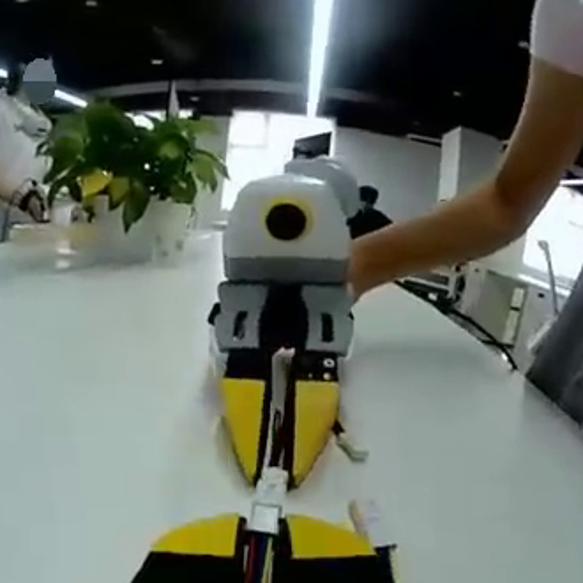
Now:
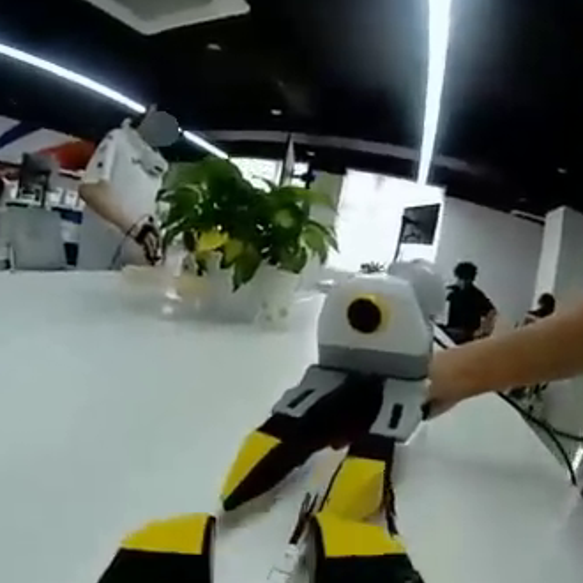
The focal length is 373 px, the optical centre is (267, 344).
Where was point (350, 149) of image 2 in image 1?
[236, 90]
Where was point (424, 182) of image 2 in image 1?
[314, 115]
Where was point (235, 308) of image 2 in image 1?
[130, 250]
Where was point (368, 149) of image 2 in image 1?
[254, 87]
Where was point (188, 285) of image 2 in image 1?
[79, 235]
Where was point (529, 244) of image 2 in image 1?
[426, 166]
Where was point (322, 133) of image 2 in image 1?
[205, 77]
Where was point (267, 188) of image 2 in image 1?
[150, 124]
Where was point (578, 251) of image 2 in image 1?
[477, 168]
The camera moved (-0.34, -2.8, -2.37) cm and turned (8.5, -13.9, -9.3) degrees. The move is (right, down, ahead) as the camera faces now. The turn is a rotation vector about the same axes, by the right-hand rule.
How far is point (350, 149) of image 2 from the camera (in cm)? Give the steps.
In image 1: (236, 90)
Lens distortion: too large to triangulate
Depth ≈ 492.7 cm
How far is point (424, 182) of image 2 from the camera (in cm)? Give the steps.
In image 1: (314, 115)
Lens distortion: too large to triangulate
Depth ≈ 503.1 cm
